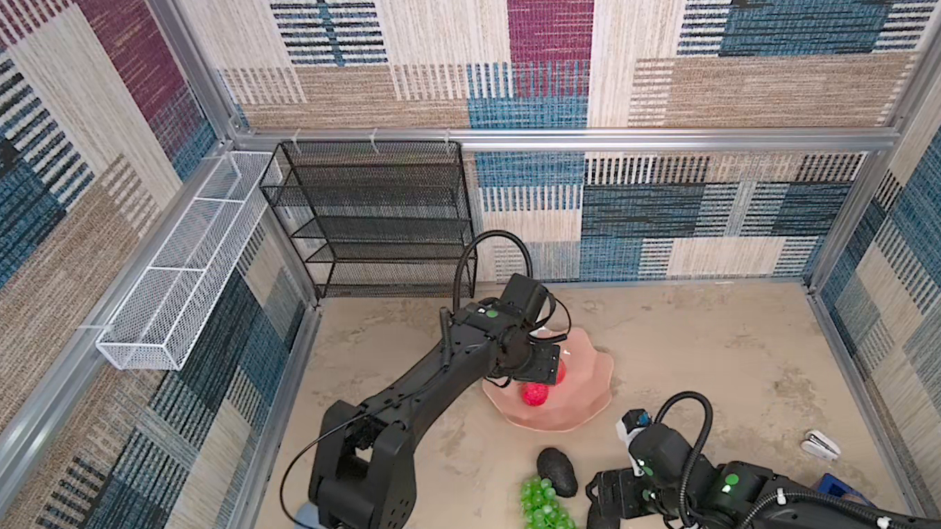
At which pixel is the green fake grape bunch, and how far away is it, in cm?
(545, 520), 84.2 cm
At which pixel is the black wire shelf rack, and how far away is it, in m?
(360, 219), 1.124 m
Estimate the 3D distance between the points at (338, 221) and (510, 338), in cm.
65.9
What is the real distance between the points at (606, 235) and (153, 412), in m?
0.885
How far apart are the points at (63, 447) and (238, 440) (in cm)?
35.4
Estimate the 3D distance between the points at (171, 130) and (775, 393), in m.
1.147
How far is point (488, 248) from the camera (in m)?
1.201
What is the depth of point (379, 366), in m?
1.101
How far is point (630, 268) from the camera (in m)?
1.251
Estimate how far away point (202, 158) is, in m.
0.896
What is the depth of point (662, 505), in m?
0.684
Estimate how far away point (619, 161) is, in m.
1.037
